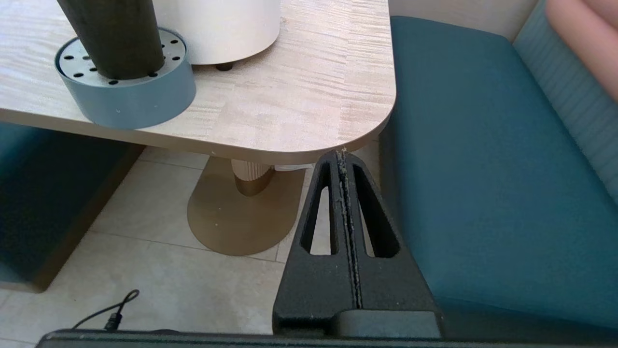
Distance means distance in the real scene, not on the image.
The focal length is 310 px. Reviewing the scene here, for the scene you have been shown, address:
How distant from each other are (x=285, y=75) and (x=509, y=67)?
102.4cm

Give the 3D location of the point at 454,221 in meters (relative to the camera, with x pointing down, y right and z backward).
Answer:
(0.096, 0.299, -0.649)

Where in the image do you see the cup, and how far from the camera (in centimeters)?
(114, 36), 26.0 centimeters

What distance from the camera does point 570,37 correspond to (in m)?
0.93

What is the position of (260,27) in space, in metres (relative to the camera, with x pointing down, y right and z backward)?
(-0.180, -0.061, -0.382)

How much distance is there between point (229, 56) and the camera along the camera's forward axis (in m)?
0.38

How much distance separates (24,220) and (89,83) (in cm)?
70.4

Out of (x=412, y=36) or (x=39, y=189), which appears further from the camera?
(x=412, y=36)

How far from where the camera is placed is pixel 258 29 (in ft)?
1.25

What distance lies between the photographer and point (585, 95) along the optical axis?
2.927 ft

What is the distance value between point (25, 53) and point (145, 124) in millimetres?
217

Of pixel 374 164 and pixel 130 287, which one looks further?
pixel 374 164

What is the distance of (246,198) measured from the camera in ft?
3.71

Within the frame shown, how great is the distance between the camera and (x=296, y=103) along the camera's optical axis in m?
0.37

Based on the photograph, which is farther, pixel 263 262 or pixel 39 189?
pixel 263 262

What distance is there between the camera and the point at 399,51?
3.555 ft

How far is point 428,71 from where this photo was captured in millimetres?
1019

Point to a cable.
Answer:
(113, 321)

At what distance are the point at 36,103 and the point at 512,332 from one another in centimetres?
83.7
